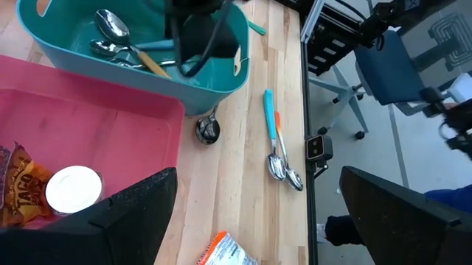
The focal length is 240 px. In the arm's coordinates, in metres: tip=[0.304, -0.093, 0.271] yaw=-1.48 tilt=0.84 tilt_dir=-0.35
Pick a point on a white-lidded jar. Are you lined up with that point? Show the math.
White-lidded jar: pixel (74, 186)
Spot straight below the gripper: (164, 215)
Offset right in the image ~ -0.099 m
Offset up in the image ~ 0.016 m
Image right, in the arm's axes = (cos(yaw), sin(yaw)) = (cos(-1.48), sin(-1.48)) = (0.091, -0.996)
Image up, in the arm's axes = (-sin(yaw), cos(yaw)) = (0.996, 0.091)
Move = offset right * image right + offset up * image up = -0.099 * (0.091, -0.996) + 0.016 * (0.996, 0.091) = (0.007, 0.100) m
Goal = tip + move = (0.304, -0.093) + (0.007, 0.100) = (0.311, 0.007) m
Length of the move = sqrt(0.007**2 + 0.100**2) = 0.100 m
Lined up (within 0.02 m)? 0.100 >= 0.02, so no
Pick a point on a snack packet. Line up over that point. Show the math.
Snack packet: pixel (18, 185)
Spot straight below the gripper: (164, 215)
Offset right in the image ~ -0.144 m
Offset up in the image ~ 0.016 m
Image right, in the arm's axes = (cos(yaw), sin(yaw)) = (cos(-1.48), sin(-1.48)) = (0.091, -0.996)
Image up, in the arm's axes = (-sin(yaw), cos(yaw)) = (0.996, 0.091)
Move = offset right * image right + offset up * image up = -0.144 * (0.091, -0.996) + 0.016 * (0.996, 0.091) = (0.003, 0.145) m
Goal = tip + move = (0.304, -0.093) + (0.003, 0.145) = (0.307, 0.052) m
Length of the move = sqrt(0.003**2 + 0.145**2) = 0.145 m
Lined up before moving (within 0.02 m)? 0.145 >= 0.02, so no
